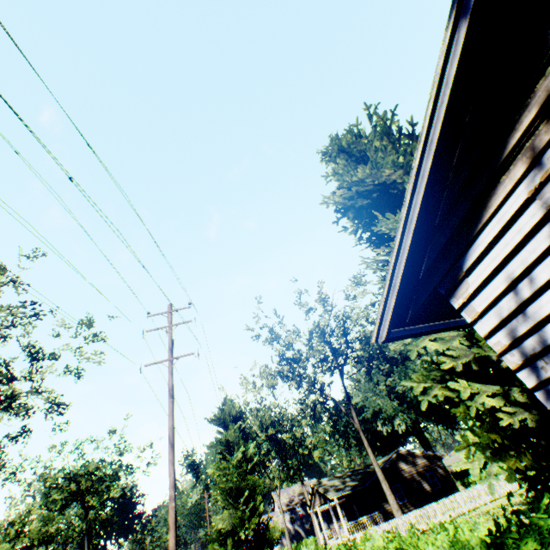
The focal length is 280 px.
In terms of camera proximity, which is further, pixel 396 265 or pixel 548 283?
pixel 396 265

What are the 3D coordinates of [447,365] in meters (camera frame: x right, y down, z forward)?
(5.11, 2.69, 8.15)

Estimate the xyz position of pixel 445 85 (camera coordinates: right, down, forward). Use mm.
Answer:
(2020, -2243, 3256)

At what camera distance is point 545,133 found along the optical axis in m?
2.82

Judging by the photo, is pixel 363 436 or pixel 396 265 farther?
pixel 363 436

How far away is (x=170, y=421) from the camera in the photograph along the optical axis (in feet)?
32.1

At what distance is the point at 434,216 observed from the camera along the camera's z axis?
409 cm

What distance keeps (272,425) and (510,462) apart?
153 feet

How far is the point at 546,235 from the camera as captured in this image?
2873mm

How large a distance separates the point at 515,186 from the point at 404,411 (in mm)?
47995

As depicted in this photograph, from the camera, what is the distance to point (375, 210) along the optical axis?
1356 centimetres

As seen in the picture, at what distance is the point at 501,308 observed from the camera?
3.35 meters

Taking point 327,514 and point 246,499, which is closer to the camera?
point 246,499

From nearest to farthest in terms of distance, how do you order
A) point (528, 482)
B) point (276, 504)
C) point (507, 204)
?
point (507, 204), point (528, 482), point (276, 504)

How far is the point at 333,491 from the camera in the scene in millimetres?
30906

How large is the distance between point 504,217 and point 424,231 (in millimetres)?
1012

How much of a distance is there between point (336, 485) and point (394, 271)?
3790 centimetres

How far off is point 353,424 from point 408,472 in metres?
12.2

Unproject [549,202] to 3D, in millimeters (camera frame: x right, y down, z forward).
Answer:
(2826, -747, 2830)

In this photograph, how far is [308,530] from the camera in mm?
57375

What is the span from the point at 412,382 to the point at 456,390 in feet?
4.35

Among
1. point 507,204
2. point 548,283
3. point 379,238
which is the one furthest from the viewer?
point 379,238

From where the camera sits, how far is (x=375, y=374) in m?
48.1
